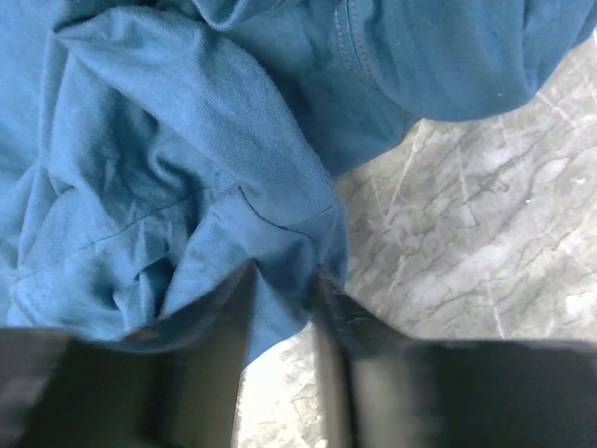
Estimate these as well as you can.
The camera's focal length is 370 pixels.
From where this photo was taken, how far away is the surface at (259,404), in centimeters? Reply in plain English.
Answer:
I'd estimate 19.7 centimetres.
Could you estimate how far the surface at (443,251) is from the camera, in centimeters? Reply in plain English.
Answer:
I'd say 17.8 centimetres.
Find the distance between the surface at (238,176) and the camera. Use centimeters. Reply in plain English.
Answer:
It's 12.8 centimetres away.
distance camera the surface at (297,42)
Use centimeters. Reply in plain English.
Answer:
Estimated at 14.7 centimetres.
Checking: how far is the surface at (101,165) from the surface at (590,277), in centimeters? Reply in plain English.
Answer:
It's about 22.3 centimetres.
How far does the surface at (590,277) lie from the point of view of this shot, in centimeters? Reply in plain English.
Answer:
Close to 16.9 centimetres.
So is the surface at (101,165) further from the camera than 6 centimetres, would you say?
Answer:
yes
Estimate depth: the surface at (151,160). Use centimeters. Reply in plain English.
Answer:
Approximately 16.1 centimetres.
